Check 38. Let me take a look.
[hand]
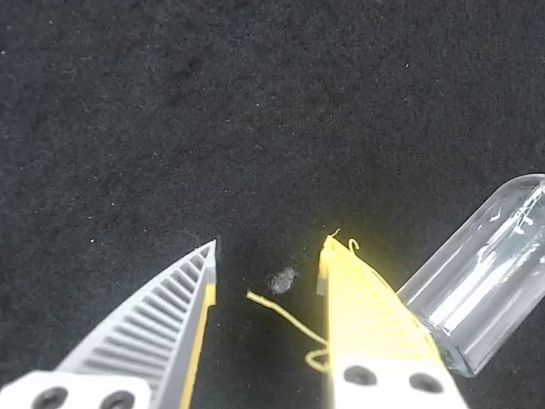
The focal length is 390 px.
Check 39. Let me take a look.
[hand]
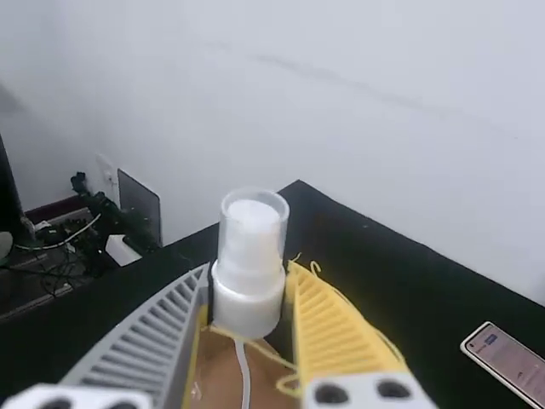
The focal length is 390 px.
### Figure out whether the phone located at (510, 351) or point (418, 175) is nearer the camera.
Comparing point (418, 175) and the phone located at (510, 351), the smaller distance from the camera belongs to the phone located at (510, 351).

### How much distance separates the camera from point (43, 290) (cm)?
Point (43, 290) has a depth from the camera of 132.6 centimetres.

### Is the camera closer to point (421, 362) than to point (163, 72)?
Yes

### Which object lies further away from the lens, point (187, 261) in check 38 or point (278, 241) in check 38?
When point (187, 261) in check 38 and point (278, 241) in check 38 are compared by camera distance, the farther is point (278, 241) in check 38.

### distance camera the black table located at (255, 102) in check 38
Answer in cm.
The camera is separated from the black table located at (255, 102) in check 38 by 15.8 centimetres.

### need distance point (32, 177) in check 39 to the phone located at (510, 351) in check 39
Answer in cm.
Point (32, 177) in check 39 and the phone located at (510, 351) in check 39 are 161.1 centimetres apart.

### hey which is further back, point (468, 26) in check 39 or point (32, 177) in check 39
Of point (468, 26) in check 39 and point (32, 177) in check 39, the camera is farther from point (32, 177) in check 39.

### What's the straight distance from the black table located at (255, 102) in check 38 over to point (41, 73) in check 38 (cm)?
The distance from the black table located at (255, 102) in check 38 to point (41, 73) in check 38 is 7.9 centimetres.

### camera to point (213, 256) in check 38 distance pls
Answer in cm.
The depth of point (213, 256) in check 38 is 12.1 centimetres.

